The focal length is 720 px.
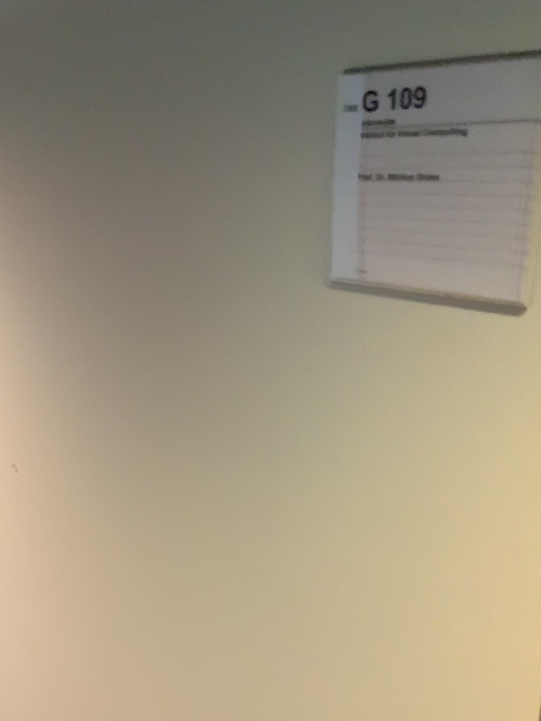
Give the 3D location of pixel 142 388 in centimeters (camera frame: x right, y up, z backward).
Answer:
(-19, -4, -106)

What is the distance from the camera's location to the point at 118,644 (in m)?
1.24

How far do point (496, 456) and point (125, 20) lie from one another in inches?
28.4

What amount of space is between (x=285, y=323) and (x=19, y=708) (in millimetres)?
1216

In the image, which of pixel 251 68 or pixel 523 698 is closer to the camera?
pixel 523 698

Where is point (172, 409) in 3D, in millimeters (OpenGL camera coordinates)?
(-139, -69, -1022)

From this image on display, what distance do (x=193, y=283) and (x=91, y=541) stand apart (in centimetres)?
55

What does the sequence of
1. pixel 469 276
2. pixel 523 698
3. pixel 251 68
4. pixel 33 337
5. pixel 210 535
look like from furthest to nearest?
pixel 33 337 > pixel 210 535 > pixel 251 68 > pixel 523 698 > pixel 469 276

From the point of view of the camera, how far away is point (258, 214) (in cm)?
84

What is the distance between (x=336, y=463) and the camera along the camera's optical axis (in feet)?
2.73

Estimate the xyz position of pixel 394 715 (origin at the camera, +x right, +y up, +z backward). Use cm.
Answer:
(14, -41, -84)

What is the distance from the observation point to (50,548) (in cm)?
135

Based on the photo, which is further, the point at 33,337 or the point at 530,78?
the point at 33,337

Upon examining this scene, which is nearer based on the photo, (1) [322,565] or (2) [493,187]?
(2) [493,187]

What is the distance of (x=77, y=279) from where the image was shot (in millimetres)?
1127

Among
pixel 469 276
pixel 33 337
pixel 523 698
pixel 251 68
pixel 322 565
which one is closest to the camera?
pixel 469 276

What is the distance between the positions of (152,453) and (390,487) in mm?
421

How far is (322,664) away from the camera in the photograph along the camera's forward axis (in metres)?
0.91

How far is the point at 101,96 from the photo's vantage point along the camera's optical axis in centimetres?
100

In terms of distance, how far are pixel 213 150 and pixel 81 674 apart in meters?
1.02

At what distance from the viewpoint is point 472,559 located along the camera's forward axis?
2.40ft

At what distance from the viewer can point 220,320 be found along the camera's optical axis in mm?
920

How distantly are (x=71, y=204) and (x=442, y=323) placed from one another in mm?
655
